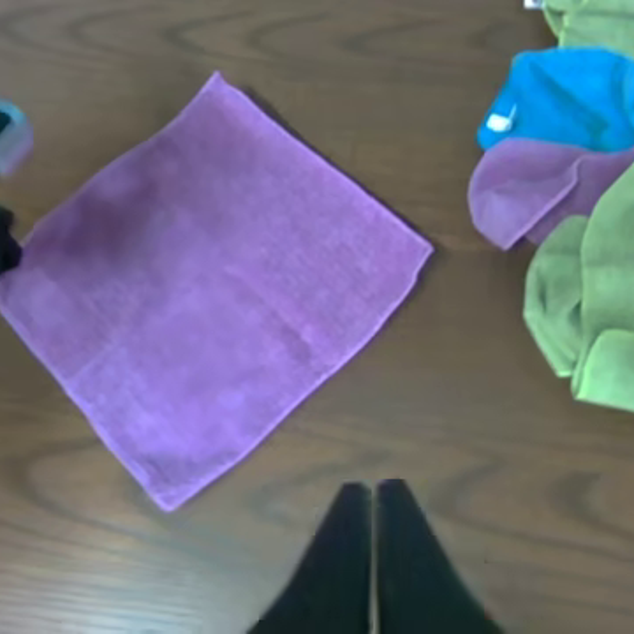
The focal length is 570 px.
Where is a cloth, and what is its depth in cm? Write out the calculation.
Position in the image: (217, 273)
Endpoints: (74, 400), (332, 168)
Size in the image = sqrt((332 - 74)^2 + (400 - 168)^2) = 347 px
Actual size: about 30.1 cm
Depth = focal length * actual size / size in the image = 570 * 30.1 / 347 = 49.4 cm
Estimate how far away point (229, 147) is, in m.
0.56
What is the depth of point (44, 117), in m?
0.58
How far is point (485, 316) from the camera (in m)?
0.48
